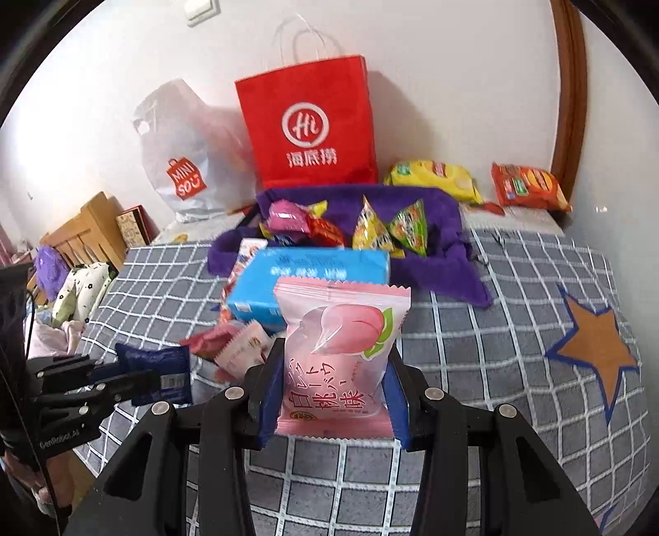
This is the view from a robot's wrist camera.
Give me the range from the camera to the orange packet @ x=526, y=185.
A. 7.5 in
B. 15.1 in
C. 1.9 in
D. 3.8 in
B. 15.1 in
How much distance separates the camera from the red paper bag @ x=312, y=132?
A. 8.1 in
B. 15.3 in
B. 15.3 in
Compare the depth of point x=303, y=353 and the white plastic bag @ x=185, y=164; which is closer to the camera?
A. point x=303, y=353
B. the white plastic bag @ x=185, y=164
A. point x=303, y=353
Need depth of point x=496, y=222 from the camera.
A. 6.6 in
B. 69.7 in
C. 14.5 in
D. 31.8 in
C. 14.5 in
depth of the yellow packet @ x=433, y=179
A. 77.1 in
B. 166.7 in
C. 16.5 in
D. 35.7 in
C. 16.5 in
